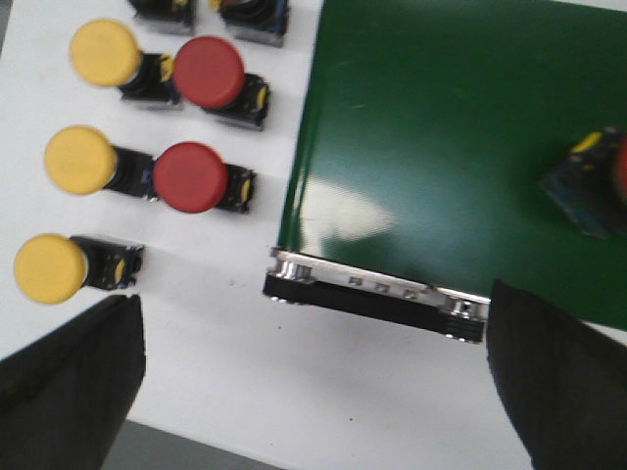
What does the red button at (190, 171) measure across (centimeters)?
3.7 cm.
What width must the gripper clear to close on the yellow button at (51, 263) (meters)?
0.038 m.
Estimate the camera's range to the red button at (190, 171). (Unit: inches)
9.6 in.
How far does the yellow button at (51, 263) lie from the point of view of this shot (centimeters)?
25.1 cm.
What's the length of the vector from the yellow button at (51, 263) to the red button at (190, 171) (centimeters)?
8.7 cm.
